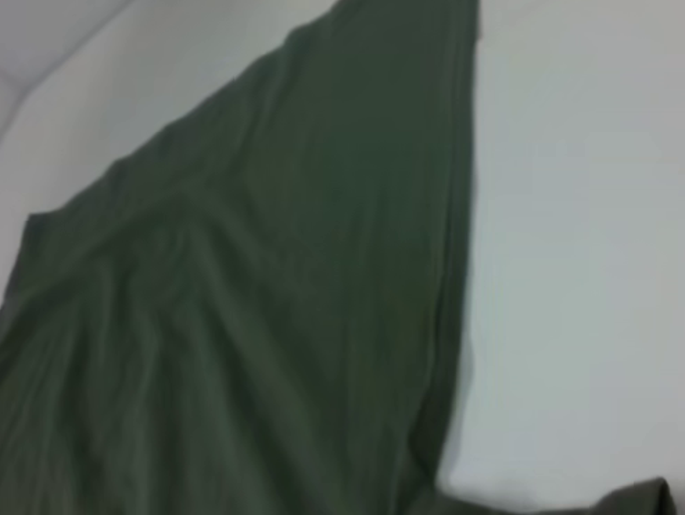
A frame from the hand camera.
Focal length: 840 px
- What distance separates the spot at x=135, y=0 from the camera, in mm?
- 1190 millimetres.
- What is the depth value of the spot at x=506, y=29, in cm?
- 44.8 centimetres.
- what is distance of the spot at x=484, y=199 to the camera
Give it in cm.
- 37.4 centimetres.
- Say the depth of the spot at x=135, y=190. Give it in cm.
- 70.3 centimetres.
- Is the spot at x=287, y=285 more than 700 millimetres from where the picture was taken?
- No.
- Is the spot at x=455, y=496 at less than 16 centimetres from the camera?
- No.
